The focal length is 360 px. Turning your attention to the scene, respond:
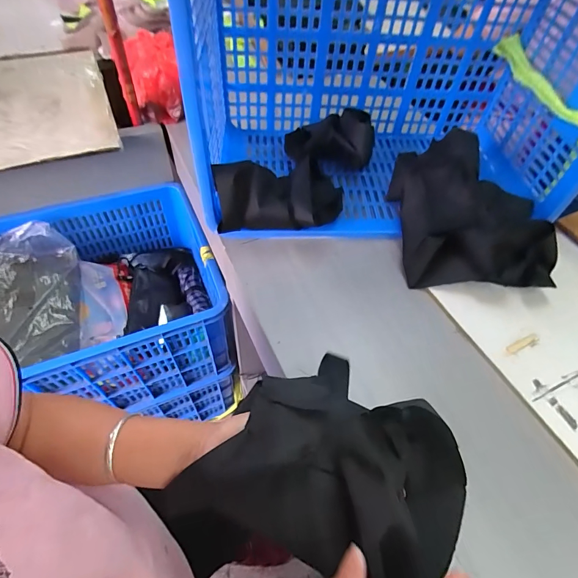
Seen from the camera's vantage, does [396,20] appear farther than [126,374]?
No

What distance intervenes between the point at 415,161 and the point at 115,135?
0.608m

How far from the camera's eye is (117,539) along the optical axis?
0.984 ft

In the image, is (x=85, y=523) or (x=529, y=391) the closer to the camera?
(x=85, y=523)

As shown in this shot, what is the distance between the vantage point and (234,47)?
66.0 centimetres

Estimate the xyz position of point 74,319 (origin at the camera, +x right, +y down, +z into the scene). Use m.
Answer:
(-0.469, 0.067, 0.794)

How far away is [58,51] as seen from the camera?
925 mm

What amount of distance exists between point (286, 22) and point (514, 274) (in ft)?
1.831

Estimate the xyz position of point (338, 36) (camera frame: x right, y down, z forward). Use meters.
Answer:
(0.089, -0.453, 0.650)

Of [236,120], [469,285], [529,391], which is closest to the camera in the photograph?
[529,391]

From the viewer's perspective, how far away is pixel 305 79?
70.8cm

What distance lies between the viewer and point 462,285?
0.579 metres

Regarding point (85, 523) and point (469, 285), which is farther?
point (469, 285)

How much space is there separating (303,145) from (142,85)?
1.214ft

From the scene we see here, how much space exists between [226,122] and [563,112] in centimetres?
58.2

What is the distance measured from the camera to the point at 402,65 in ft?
2.297

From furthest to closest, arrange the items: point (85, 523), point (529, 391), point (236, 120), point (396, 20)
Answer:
1. point (236, 120)
2. point (396, 20)
3. point (529, 391)
4. point (85, 523)

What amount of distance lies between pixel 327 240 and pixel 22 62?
0.882 metres

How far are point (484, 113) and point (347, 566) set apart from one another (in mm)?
866

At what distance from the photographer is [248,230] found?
0.602 m

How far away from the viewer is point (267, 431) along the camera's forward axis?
1.010ft

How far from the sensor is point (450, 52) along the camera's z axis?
0.687 meters

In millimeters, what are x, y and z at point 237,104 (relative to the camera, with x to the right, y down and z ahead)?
(-104, -374, 733)
